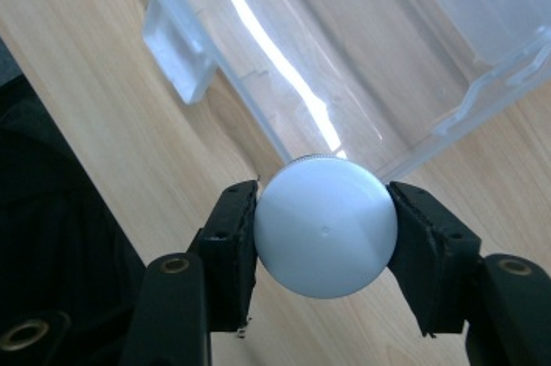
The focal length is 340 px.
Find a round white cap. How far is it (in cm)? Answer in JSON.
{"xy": [326, 213], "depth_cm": 8.6}
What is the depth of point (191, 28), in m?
0.20
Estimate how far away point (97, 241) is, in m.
0.36
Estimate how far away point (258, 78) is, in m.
0.30
